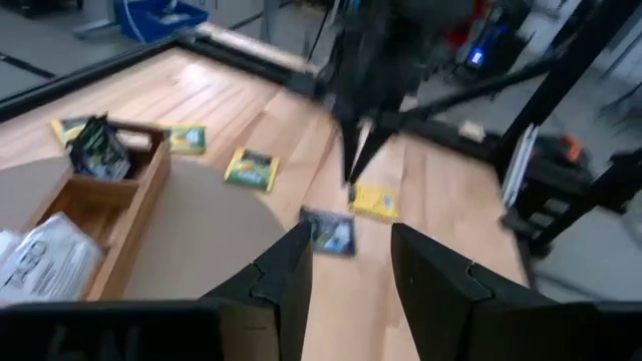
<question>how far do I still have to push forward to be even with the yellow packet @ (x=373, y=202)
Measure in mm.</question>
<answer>353 mm</answer>
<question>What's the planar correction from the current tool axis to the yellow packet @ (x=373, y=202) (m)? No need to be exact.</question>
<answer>0.06 m right, then 0.14 m down</answer>
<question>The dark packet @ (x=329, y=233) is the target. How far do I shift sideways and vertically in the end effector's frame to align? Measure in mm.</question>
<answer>4 mm left, then 148 mm down</answer>
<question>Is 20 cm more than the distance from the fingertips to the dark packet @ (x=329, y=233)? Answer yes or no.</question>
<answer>no</answer>
